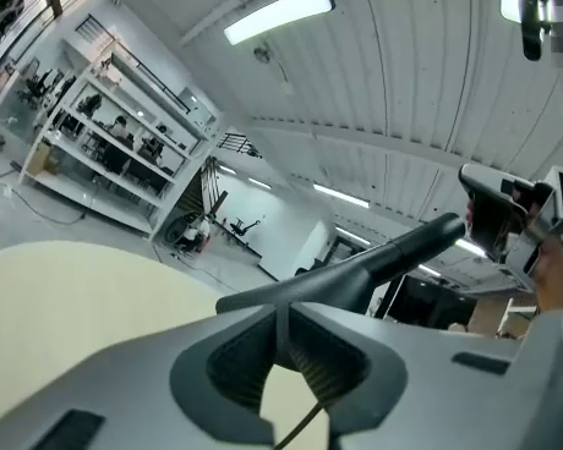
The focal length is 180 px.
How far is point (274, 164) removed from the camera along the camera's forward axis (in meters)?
4.521

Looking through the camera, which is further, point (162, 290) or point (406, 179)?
point (406, 179)

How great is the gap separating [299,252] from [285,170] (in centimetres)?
231.8

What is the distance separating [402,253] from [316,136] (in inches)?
106.48

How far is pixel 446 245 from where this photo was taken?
20.3 centimetres

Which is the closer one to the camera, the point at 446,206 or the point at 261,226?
the point at 446,206

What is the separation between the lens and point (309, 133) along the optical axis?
2.586 meters

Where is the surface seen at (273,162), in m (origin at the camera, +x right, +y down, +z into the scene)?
(-0.202, -1.570, 4.447)

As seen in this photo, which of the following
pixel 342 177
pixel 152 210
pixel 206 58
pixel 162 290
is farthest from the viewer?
pixel 342 177

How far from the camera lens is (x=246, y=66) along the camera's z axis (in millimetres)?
2080

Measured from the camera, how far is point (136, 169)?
8.371 ft

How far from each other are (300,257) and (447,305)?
380.0cm

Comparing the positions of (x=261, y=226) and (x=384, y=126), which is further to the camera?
(x=261, y=226)

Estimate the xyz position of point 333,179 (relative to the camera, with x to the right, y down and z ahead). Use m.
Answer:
(1.156, -1.015, 3.946)

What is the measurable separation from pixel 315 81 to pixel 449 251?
4621mm

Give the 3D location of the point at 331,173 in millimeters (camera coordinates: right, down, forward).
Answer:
(1051, -1099, 3752)

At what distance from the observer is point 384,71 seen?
1.255m

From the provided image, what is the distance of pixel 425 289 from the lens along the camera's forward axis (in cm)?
222.2

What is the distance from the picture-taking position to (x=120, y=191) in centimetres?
271.5

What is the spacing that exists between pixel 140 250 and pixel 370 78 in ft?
11.102

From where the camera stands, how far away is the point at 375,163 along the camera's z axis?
8.579ft

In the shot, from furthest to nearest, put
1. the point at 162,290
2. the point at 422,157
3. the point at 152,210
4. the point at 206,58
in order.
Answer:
the point at 152,210
the point at 206,58
the point at 422,157
the point at 162,290

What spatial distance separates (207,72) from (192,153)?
141.3 cm
